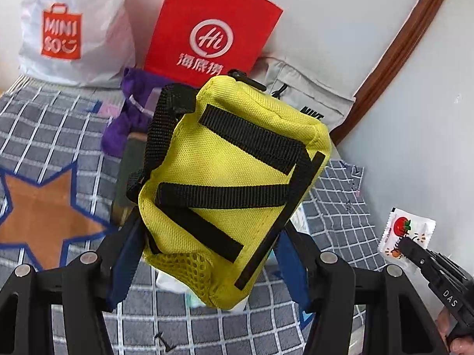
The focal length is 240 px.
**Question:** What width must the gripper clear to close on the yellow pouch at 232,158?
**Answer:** 6.6 centimeters

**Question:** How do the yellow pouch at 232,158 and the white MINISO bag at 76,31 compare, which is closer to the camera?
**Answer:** the yellow pouch

